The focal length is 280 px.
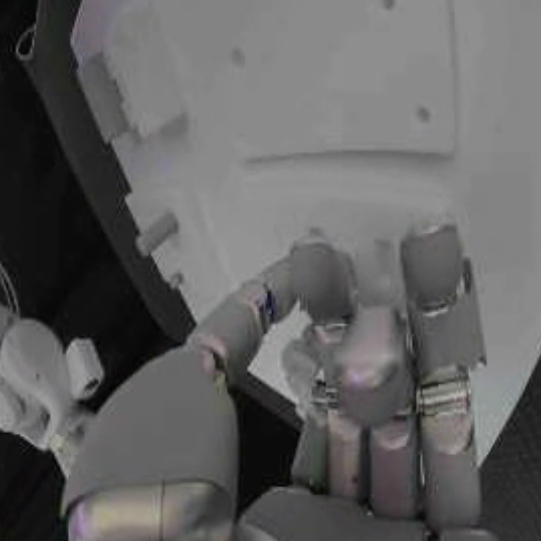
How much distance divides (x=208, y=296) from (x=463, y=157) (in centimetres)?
23.8

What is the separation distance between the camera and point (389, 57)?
7.6 cm

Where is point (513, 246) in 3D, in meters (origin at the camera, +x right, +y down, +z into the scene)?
(0.088, -0.011, 0.077)

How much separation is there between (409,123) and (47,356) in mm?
354

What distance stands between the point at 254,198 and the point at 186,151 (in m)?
0.067

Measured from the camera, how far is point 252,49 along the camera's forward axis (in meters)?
0.109

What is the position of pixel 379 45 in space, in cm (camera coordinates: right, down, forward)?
(3.4, -6.0, 7.6)

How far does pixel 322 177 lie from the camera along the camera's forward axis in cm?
12.5

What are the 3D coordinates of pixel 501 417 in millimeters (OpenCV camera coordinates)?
(125, 57, 105)

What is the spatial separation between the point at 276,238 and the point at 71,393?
0.276m

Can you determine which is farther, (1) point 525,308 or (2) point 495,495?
(2) point 495,495

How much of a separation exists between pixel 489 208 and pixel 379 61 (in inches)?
2.18

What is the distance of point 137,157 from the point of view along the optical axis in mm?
246

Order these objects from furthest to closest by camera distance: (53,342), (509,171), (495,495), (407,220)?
1. (53,342)
2. (495,495)
3. (407,220)
4. (509,171)

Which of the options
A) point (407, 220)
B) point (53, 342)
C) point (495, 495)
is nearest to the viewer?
point (407, 220)

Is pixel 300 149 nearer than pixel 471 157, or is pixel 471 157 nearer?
pixel 471 157

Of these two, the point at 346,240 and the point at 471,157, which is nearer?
the point at 471,157

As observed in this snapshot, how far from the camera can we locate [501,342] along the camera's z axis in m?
0.093

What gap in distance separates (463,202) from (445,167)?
12 mm

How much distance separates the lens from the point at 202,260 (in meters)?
0.237

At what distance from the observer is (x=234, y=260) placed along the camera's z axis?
21.6 centimetres

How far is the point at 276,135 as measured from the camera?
12.3 centimetres

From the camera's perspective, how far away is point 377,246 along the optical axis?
4.47 inches
